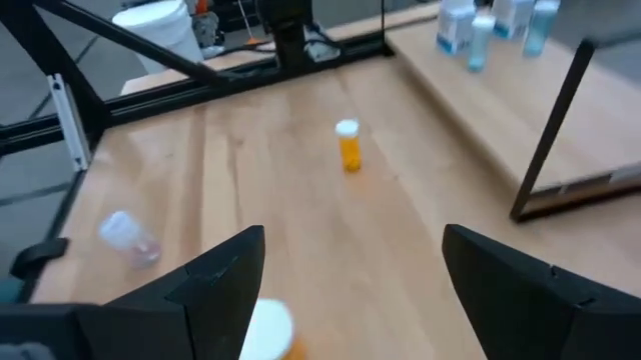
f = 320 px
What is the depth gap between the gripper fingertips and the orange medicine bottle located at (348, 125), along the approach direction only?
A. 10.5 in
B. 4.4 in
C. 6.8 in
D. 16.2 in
A
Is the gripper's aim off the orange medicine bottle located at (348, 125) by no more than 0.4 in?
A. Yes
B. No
B
